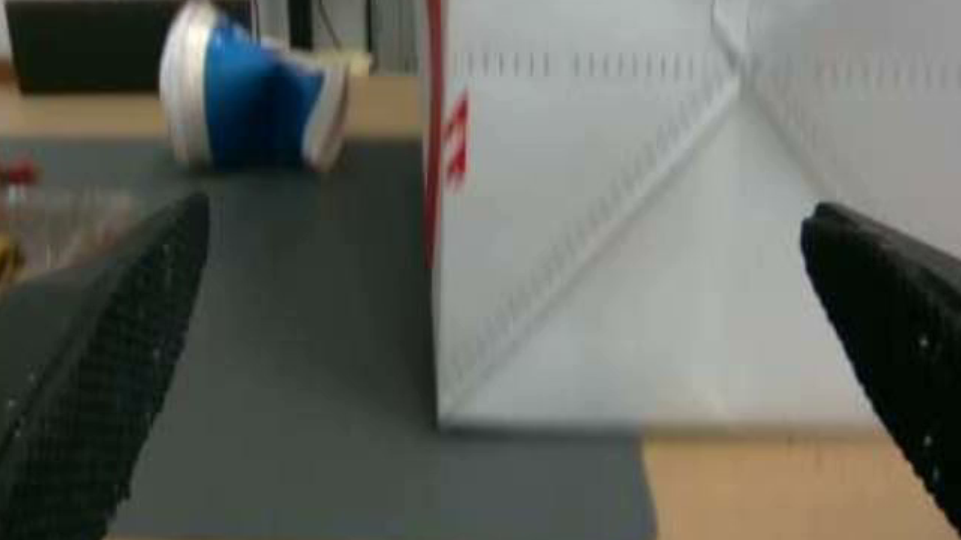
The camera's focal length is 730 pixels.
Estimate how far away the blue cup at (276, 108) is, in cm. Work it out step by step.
Real size: about 12.9 cm
Edge pixels: (159, 69), (349, 132)
Size in the image = sqrt((349 - 159)^2 + (132 - 69)^2) = 200 px
Distance from the camera = focal length * real size / size in the image = 730 * 12.9 / 200 = 47.1 cm
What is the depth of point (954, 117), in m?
0.21
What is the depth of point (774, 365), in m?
0.23
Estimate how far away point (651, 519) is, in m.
0.21
